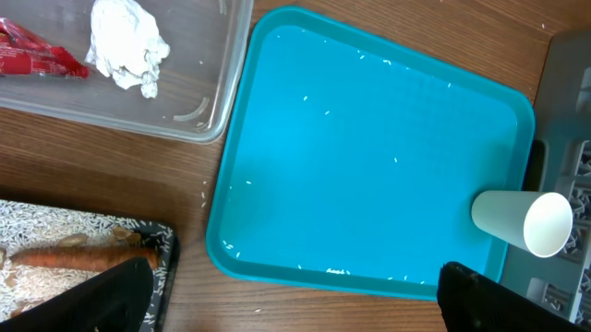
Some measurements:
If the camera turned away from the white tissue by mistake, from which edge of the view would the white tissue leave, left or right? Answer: Left
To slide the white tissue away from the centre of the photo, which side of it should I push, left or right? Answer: Right
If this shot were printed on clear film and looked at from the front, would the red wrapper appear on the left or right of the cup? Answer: Left
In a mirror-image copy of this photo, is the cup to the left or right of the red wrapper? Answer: Left
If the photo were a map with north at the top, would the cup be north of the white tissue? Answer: No
